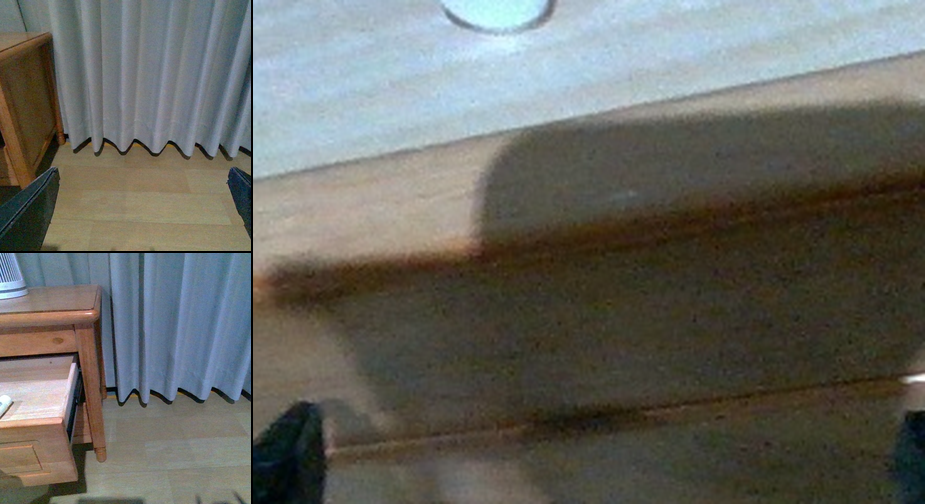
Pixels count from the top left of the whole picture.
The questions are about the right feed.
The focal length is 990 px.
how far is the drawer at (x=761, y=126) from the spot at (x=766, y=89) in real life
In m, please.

0.004 m

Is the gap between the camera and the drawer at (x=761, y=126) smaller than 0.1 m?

yes

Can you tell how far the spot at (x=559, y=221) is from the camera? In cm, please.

8.6 cm

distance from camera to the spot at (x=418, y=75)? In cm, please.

24.6 cm

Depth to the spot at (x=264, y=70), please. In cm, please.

26.1 cm

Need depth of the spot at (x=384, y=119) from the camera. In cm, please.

24.1 cm

